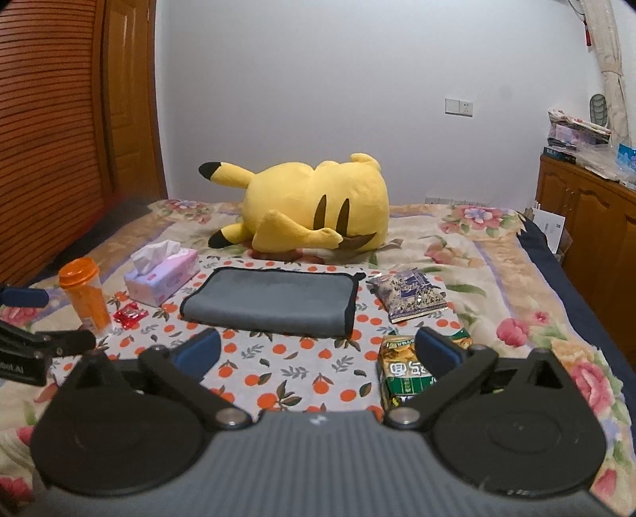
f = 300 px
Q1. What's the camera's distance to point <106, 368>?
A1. 6.5 centimetres

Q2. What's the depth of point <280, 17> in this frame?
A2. 132.0 centimetres

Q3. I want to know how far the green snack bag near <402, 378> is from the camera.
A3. 32.8 centimetres

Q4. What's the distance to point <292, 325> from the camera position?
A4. 45.8 centimetres

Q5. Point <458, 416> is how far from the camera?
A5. 5.2 centimetres

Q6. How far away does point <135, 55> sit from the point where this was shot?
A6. 130.8 centimetres

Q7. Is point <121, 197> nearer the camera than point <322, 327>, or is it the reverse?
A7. point <322, 327>

